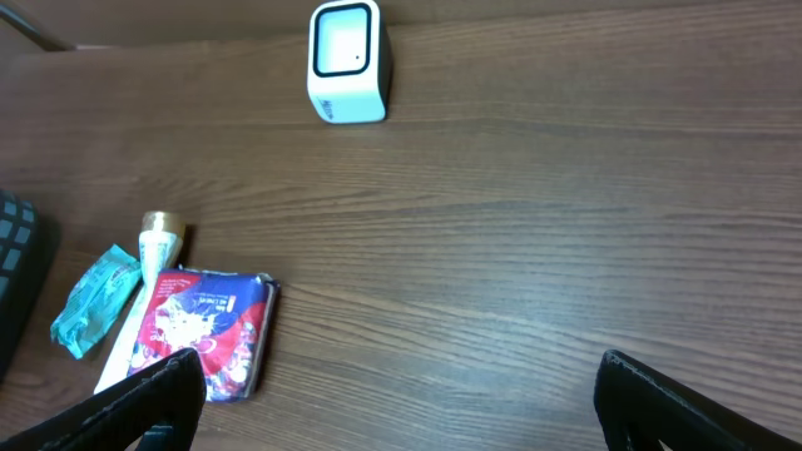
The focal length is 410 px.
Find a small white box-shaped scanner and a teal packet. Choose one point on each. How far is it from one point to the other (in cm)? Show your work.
Small white box-shaped scanner: pixel (348, 74), depth: about 46.5 cm
Teal packet: pixel (107, 283), depth: about 49.9 cm
Difference in the image plane: about 39.1 cm
Depth difference = 49.9 - 46.5 = 3.4 cm
Straight-line distance = sqrt(difference in the image plane^2 + depth difference^2) = sqrt(39.1^2 + 3.4^2) = 39.2 cm
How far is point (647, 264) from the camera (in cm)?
36.8
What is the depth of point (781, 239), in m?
0.347
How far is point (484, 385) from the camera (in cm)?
36.8
